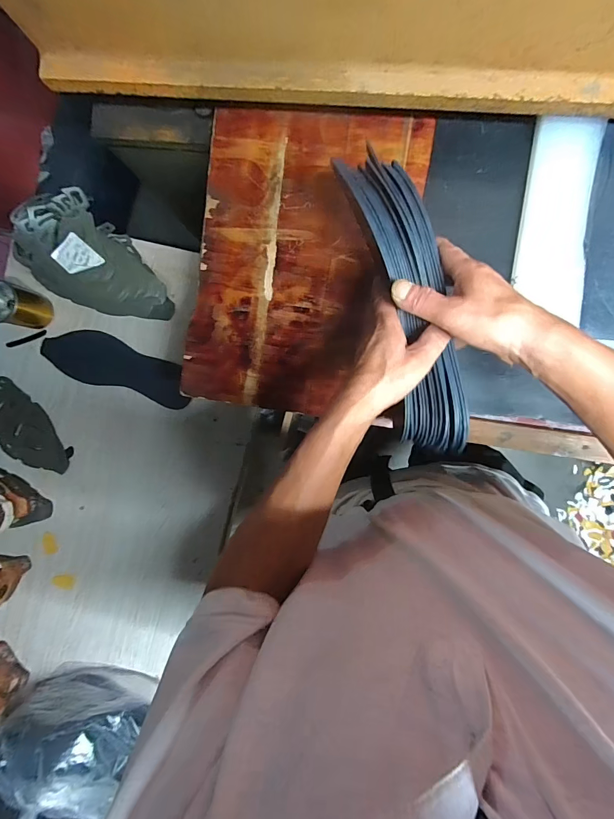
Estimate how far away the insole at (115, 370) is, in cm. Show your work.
Endpoints: (40, 353), (190, 399)
Physical size ≈ 31.4 cm
Size in pixels = √((190 − 40)² + (399 − 353)²) = 157 px
Focal length ≈ 370 px
Distance from the camera = focal length × physical size / size in pixels = 370 × 31.4 / 157 = 74.0 cm
